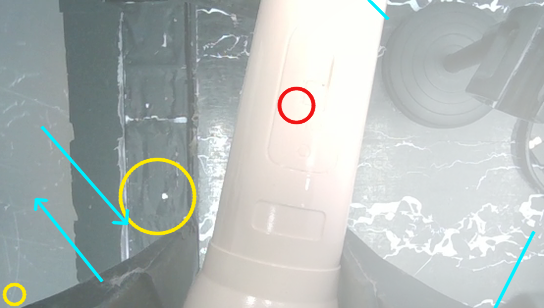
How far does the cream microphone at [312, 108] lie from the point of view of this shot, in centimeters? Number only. 10.0
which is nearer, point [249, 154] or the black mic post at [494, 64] point [249, 154]
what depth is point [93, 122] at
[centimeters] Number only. 42.6
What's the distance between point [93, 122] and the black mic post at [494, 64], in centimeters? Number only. 35.8
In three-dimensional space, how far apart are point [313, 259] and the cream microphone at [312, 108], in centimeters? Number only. 3.6
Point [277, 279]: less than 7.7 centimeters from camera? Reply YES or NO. NO.
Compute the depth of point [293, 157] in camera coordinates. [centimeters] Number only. 10.0
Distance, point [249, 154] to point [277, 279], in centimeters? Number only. 3.0
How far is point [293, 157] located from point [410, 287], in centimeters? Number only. 3.8
